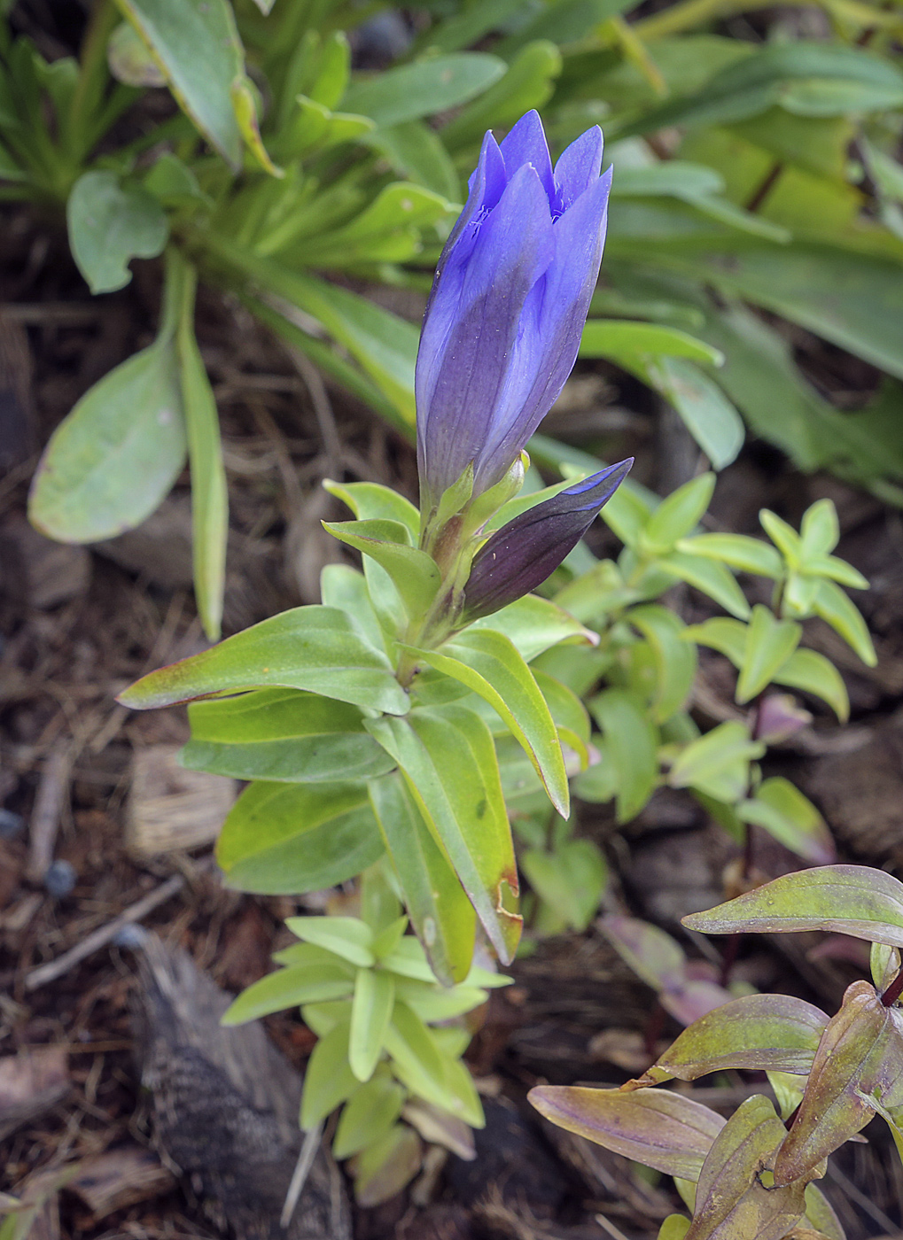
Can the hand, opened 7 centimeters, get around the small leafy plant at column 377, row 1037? yes
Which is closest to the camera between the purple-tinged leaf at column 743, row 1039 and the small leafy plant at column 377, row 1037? the purple-tinged leaf
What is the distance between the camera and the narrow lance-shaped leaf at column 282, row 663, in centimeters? around 14.6 centimeters
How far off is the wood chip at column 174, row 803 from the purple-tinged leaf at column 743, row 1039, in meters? around 0.121 meters
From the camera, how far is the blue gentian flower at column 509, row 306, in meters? around 0.132 meters
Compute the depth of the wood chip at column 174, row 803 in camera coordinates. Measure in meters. around 0.228 meters
